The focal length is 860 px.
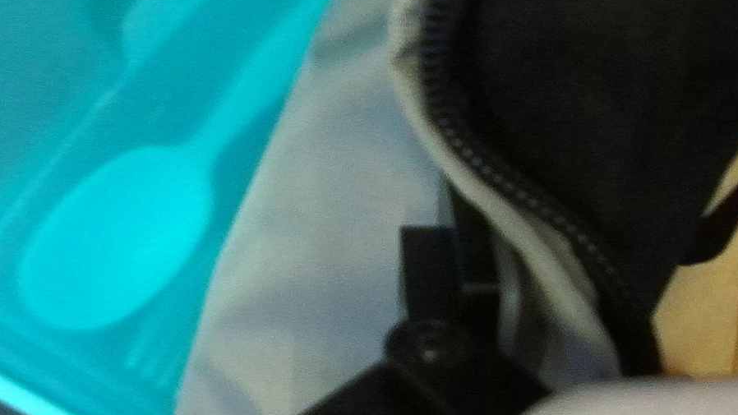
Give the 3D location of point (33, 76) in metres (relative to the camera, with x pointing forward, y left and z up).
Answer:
(0.189, 0.074, 0.029)

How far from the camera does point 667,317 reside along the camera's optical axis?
0.52m

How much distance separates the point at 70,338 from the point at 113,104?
0.197 ft

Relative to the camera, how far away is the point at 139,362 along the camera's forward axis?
229mm

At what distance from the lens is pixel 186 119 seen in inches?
8.41

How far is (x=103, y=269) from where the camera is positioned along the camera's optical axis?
21.6 centimetres

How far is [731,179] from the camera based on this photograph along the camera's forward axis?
0.50 m

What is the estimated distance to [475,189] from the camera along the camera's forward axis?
0.13 metres

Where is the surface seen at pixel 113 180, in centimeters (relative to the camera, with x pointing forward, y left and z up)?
(20.9, 6.2, 0.7)

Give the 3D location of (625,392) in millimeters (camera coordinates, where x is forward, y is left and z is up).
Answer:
(92, -27, -20)

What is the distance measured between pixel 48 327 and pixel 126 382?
2.8 centimetres

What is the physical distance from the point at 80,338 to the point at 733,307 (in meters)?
0.46

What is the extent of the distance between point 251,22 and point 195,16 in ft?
0.05

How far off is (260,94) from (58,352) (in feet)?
0.27

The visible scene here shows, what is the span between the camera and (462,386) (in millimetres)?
106

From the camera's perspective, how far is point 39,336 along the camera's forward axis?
0.21m

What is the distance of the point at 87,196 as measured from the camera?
207 millimetres

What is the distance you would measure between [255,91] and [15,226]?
6.6 centimetres
